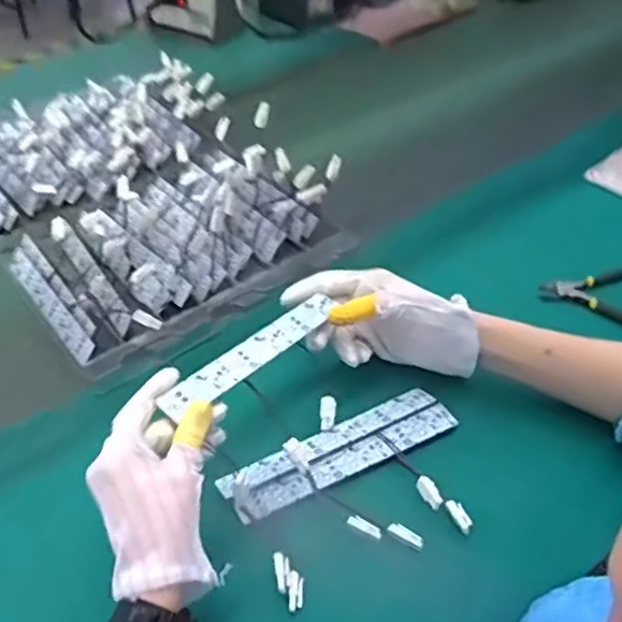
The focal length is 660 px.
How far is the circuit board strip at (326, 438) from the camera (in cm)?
52.1
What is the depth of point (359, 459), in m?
0.509
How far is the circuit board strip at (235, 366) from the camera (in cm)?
49.0
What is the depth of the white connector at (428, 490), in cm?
47.9
